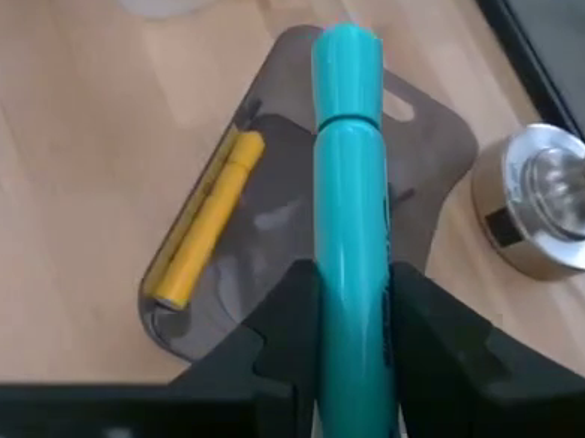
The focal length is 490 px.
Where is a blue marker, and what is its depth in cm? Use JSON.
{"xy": [359, 407], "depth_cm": 8.8}
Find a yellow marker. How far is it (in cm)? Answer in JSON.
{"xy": [172, 293], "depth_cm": 26.9}
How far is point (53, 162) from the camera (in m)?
0.28
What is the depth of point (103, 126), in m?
0.30
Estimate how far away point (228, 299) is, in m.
0.29
